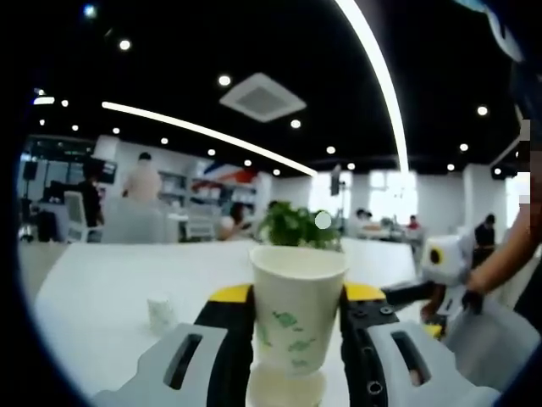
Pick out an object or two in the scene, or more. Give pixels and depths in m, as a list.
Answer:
- paper cup (299,313): 0.078 m
- small cup (161,313): 0.213 m

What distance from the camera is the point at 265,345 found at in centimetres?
8.8

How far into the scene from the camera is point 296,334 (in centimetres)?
7.9

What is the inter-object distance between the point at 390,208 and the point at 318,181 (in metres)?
2.54

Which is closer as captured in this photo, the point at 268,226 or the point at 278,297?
the point at 278,297

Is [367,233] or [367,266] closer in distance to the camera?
[367,266]

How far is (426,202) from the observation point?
416.0 centimetres

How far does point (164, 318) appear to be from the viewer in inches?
8.44

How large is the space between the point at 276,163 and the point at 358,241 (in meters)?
5.05

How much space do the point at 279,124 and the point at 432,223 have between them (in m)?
4.91

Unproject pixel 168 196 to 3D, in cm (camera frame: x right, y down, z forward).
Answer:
(-328.6, -32.8, 413.7)

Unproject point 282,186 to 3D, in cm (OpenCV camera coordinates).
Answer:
(-25.2, -84.7, 687.3)

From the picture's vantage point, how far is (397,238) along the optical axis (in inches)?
105.68

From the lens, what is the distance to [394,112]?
2.01 metres

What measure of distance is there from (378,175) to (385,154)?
98.6cm

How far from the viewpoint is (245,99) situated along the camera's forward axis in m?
2.13

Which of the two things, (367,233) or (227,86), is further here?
(367,233)

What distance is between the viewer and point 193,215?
272.4 cm
